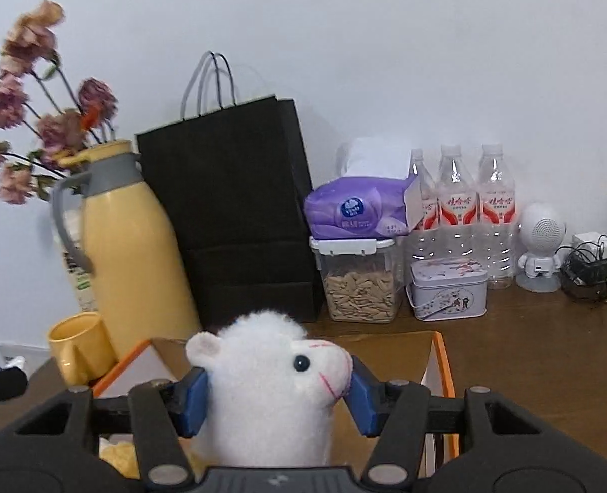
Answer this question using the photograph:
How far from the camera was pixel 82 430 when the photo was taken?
61 mm

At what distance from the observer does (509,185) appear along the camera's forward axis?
49.5 cm

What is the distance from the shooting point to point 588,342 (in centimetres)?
35.1

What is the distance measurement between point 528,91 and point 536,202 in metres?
0.178

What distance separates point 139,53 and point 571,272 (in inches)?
33.29

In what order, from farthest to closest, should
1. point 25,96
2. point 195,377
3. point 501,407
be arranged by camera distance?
point 25,96
point 195,377
point 501,407

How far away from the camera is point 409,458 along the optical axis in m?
0.059

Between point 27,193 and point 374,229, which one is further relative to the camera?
point 27,193

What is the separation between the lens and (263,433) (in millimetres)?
104

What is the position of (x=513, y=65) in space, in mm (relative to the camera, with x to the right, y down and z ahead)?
(333, -292, 471)

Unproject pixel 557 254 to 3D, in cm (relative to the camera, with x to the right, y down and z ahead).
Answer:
(41.6, 0.4, 50.8)

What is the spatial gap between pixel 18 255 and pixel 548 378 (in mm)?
1177

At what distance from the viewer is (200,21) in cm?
55.1

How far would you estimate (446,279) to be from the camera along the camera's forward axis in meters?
0.467

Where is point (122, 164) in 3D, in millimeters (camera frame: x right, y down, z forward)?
(-232, -110, 436)

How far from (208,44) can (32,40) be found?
31.5 cm

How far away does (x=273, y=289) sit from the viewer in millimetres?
545

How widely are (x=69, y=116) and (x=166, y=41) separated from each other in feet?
0.794

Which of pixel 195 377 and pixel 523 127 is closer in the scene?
pixel 195 377

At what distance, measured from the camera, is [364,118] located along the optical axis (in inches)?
21.84

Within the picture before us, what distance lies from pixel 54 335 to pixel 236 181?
1.190 ft

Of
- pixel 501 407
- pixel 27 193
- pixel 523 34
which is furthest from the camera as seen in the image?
pixel 27 193
